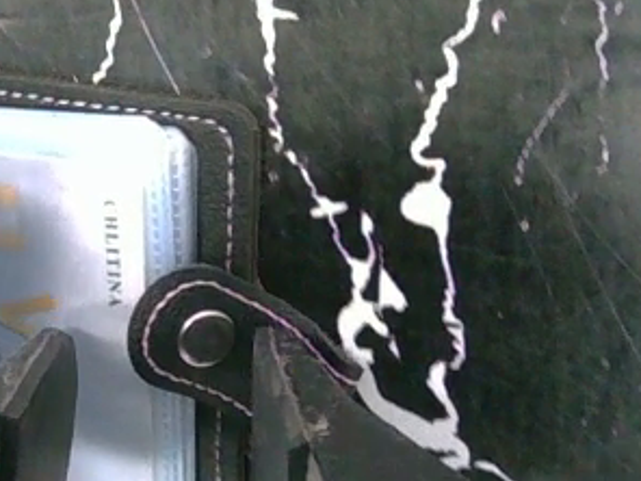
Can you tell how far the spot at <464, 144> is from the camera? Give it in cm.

Approx. 13.4 centimetres

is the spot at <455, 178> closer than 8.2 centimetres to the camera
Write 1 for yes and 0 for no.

0

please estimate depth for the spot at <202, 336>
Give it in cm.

Approx. 14.8 centimetres

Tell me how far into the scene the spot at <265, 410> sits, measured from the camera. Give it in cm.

Approx. 13.3 centimetres

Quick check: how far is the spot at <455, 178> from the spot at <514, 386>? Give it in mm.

Approx. 34 millimetres

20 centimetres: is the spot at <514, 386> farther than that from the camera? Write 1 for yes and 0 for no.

0

